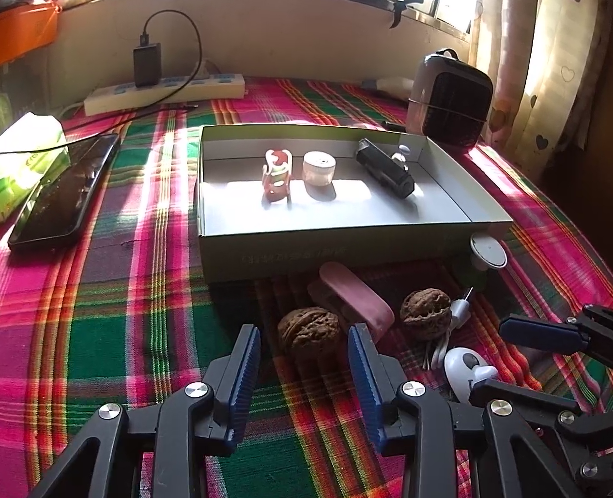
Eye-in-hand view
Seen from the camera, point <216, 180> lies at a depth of 0.235 meters.
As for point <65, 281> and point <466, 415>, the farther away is point <65, 281>.
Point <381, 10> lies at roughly 0.465 meters from the camera.
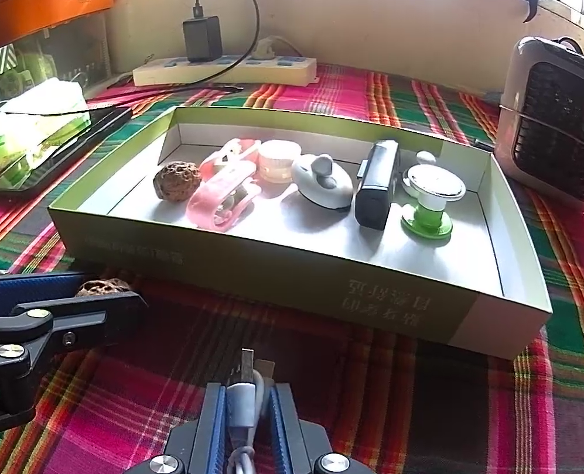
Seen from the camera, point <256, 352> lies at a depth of 0.142 meters.
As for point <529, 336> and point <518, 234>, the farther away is point <518, 234>.
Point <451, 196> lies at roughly 0.180 meters from the camera.
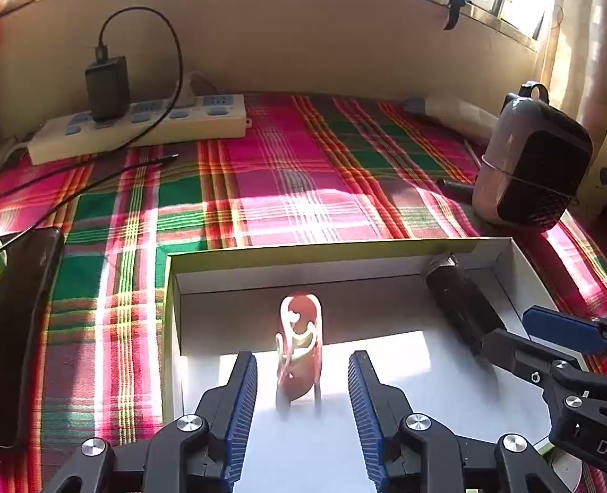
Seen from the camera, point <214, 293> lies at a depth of 0.189 meters.
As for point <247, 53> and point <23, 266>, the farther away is point <247, 53>.
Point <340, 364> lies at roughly 0.168 meters from the camera.
